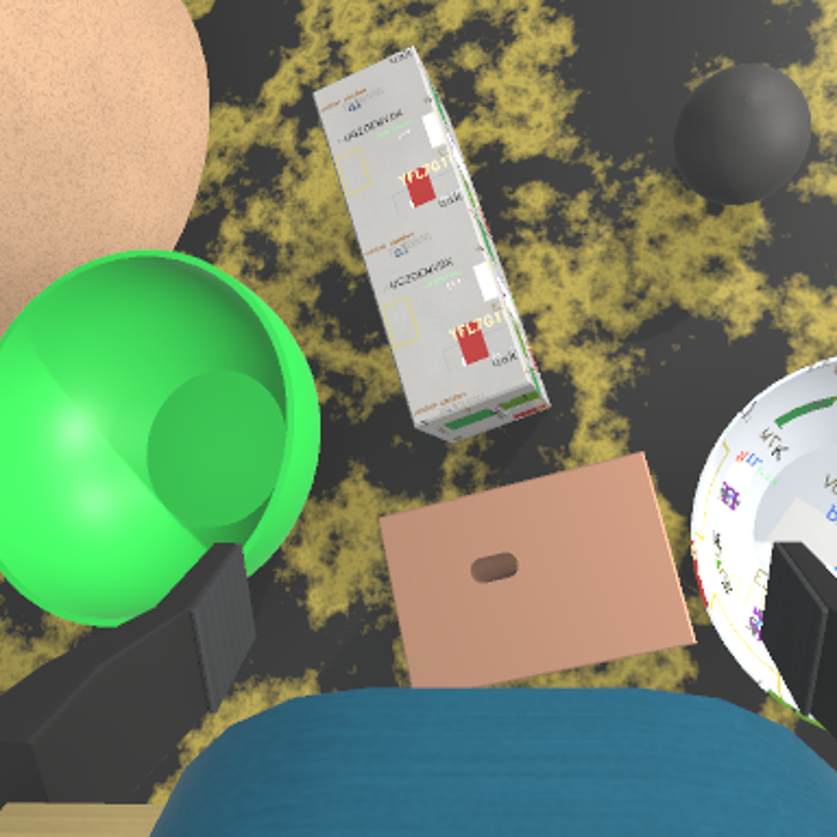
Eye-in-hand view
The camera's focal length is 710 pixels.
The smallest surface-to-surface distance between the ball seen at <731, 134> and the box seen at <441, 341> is 0.068 m.
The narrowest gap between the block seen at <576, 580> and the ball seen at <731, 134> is 0.091 m.
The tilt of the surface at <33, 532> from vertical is 12 deg.
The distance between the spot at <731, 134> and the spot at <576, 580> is 0.141 m.
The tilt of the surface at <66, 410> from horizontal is 59 deg.
